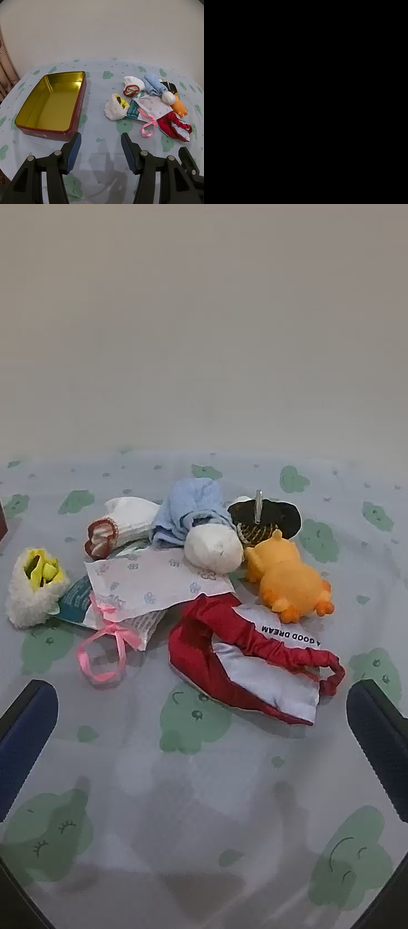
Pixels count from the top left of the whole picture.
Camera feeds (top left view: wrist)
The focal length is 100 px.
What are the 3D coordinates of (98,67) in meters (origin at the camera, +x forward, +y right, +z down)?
(0.437, -0.015, -0.162)

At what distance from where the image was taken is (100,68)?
0.430m

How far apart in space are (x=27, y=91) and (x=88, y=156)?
0.390m

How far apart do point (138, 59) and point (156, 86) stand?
296 millimetres

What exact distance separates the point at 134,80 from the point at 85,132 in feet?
0.714

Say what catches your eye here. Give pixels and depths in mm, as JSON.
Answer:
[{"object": "red tin", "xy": [52, 103], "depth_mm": 294}, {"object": "shiny red eye mask", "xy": [173, 127], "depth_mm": 193}, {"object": "table", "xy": [102, 150], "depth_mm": 190}, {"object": "rolled blue towel", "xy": [153, 85], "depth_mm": 257}, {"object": "fluffy white pouch", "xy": [115, 109], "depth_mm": 225}, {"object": "orange rubbery toy", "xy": [178, 107], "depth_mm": 228}]

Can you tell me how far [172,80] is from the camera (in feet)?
1.260

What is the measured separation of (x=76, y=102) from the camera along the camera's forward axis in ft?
0.733

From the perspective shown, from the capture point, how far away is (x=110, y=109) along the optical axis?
0.772 ft

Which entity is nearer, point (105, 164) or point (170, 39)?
point (105, 164)

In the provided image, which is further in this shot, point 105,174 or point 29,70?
point 29,70

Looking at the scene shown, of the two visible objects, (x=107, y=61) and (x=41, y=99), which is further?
(x=107, y=61)

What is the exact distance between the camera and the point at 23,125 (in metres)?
0.207

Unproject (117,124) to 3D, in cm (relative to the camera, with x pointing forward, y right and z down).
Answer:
(23.7, 4.0, 5.7)

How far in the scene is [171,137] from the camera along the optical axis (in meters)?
0.196

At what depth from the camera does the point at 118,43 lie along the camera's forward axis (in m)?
0.423

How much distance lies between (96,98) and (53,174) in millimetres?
264

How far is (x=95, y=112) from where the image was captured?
0.264 meters
